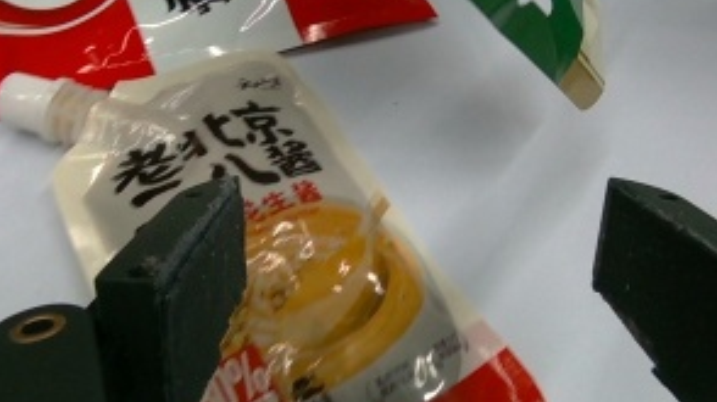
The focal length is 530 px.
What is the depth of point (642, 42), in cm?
26.3
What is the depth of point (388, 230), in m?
0.166
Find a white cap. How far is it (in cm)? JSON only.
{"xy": [25, 91], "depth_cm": 16.2}
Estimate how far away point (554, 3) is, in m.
0.139
